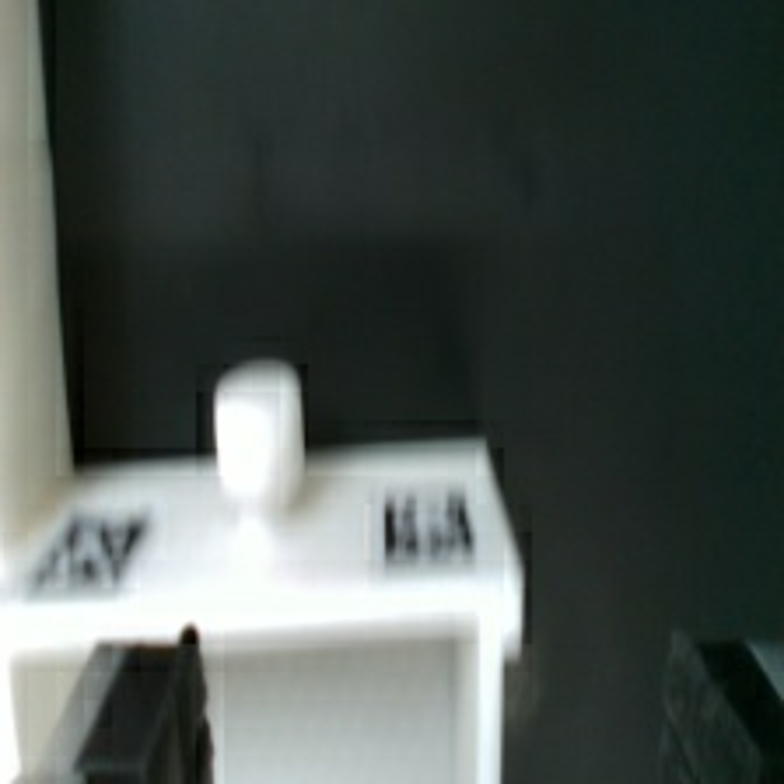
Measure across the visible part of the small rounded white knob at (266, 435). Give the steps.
Physical span ≈ 1.9 cm
Edges: (215, 435), (302, 435)
Apparent span = 302 - 215 = 87 px
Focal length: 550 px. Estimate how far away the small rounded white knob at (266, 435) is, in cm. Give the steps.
Distance = focal length × physical span / apparent span = 550 × 1.9 / 87 = 12.0 cm
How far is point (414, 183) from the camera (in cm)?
14.0
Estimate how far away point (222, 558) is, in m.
0.119
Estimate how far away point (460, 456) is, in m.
0.151
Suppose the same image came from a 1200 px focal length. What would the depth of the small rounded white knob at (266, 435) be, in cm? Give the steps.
Distance = focal length × physical span / apparent span = 1200 × 1.9 / 87 = 26.2 cm
